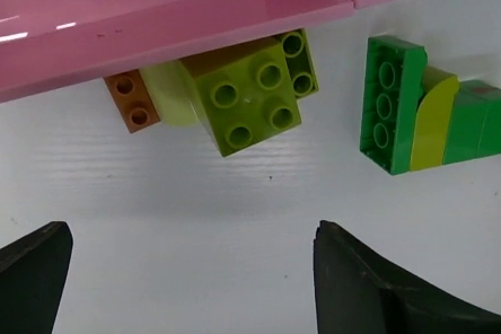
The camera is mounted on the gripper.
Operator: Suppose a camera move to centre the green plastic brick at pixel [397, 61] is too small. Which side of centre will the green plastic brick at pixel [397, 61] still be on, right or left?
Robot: right
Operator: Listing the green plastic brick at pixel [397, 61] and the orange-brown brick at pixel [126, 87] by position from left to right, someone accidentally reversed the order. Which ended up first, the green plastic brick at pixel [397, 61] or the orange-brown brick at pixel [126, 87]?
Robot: the green plastic brick
